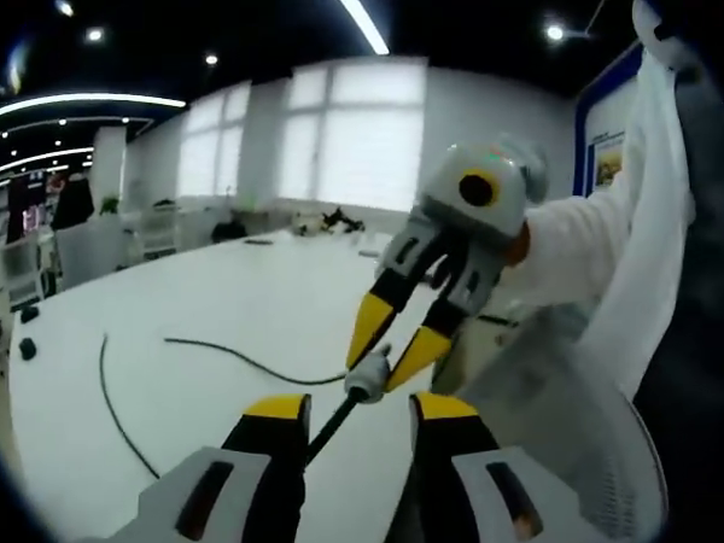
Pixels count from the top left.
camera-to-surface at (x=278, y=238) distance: 5.0 ft
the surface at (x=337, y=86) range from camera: 7.3 ft
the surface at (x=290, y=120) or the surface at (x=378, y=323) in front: The surface at (x=378, y=323)
